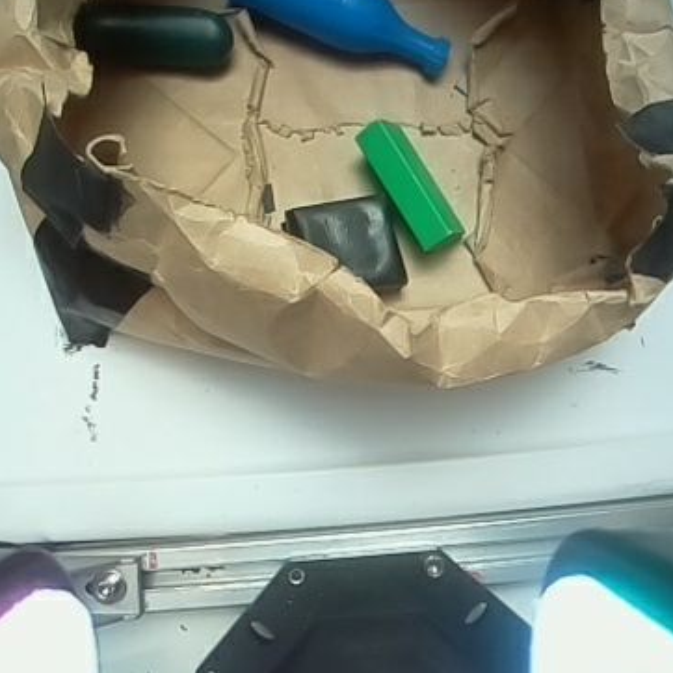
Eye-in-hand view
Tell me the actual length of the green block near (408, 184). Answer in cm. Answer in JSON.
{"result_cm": 6.4}

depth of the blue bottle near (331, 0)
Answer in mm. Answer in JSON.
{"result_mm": 275}

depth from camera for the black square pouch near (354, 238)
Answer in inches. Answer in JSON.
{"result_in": 10.6}

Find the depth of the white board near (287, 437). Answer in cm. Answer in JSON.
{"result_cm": 28.8}

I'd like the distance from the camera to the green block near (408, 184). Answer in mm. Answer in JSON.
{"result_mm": 268}

